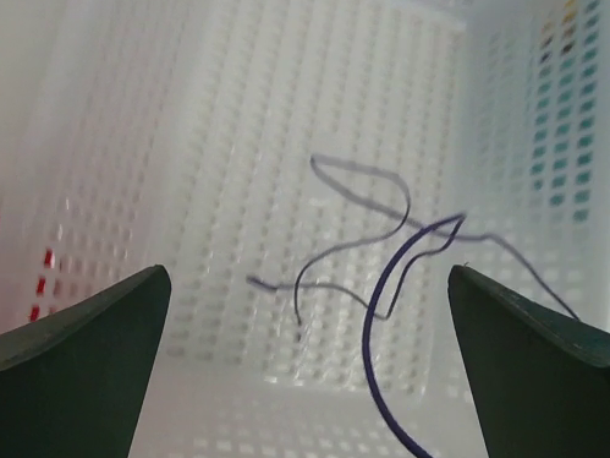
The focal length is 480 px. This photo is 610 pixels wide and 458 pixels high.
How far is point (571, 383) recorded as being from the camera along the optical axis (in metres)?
0.079

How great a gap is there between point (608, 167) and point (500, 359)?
18.1cm

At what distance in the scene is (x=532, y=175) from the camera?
0.905ft

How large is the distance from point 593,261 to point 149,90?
0.244 metres

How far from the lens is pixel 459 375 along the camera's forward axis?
0.300 metres

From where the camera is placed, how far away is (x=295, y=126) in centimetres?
29.4

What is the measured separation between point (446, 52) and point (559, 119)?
10.0 centimetres

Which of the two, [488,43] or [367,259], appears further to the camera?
[488,43]

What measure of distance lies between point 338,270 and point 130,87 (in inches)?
6.01

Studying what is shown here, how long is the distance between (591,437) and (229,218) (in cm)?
22.4

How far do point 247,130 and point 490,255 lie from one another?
0.166 metres

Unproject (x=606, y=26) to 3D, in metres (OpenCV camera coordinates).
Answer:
(0.164, -0.110, 0.254)

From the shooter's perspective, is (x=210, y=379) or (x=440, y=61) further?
(x=440, y=61)

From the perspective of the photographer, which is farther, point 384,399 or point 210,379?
point 384,399

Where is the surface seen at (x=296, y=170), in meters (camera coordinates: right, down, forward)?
(-0.007, -0.035, 0.291)

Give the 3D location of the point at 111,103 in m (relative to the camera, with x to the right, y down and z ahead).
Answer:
(-0.087, -0.056, 0.211)

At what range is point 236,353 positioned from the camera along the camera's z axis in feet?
0.875

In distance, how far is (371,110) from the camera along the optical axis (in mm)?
311

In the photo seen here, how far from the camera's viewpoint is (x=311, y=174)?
0.293m

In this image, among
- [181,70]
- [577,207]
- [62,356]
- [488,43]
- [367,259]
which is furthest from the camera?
[488,43]

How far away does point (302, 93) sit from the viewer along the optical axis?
0.979 ft

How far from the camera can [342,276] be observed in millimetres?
290

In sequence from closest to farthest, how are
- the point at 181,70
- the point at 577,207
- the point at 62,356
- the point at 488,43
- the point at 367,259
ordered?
the point at 62,356
the point at 577,207
the point at 181,70
the point at 367,259
the point at 488,43
